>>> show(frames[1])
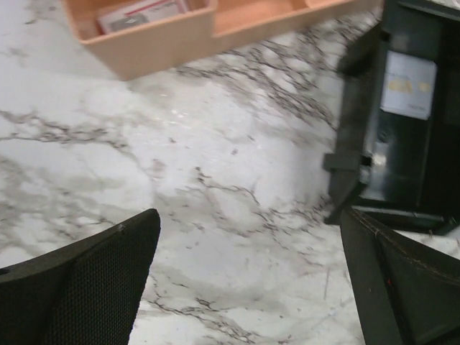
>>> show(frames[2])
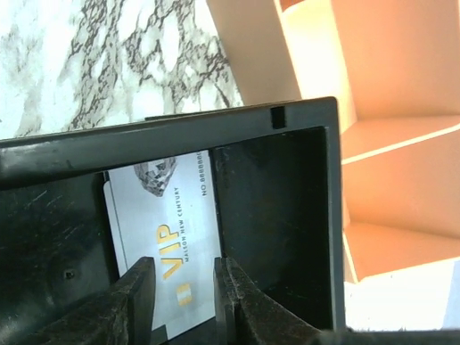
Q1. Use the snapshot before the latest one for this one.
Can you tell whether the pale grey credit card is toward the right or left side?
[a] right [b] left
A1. [a]

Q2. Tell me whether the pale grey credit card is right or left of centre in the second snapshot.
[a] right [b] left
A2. [b]

